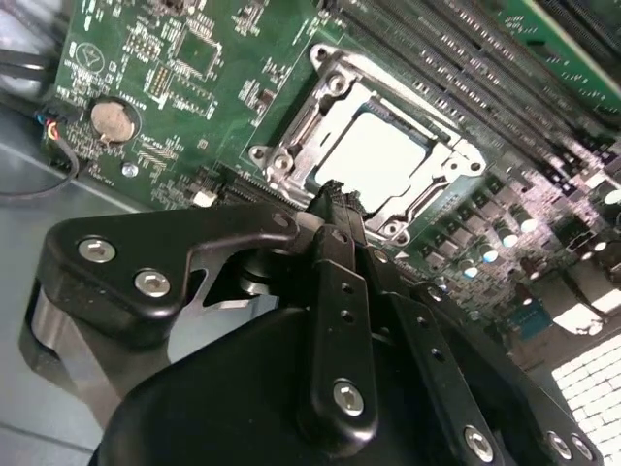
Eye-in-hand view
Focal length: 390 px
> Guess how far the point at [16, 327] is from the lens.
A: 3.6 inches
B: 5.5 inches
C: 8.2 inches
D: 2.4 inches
B: 5.5 inches
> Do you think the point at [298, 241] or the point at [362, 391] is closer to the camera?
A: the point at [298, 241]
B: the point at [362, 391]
B: the point at [362, 391]
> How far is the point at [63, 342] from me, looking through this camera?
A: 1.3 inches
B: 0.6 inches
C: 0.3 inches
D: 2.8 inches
D: 2.8 inches
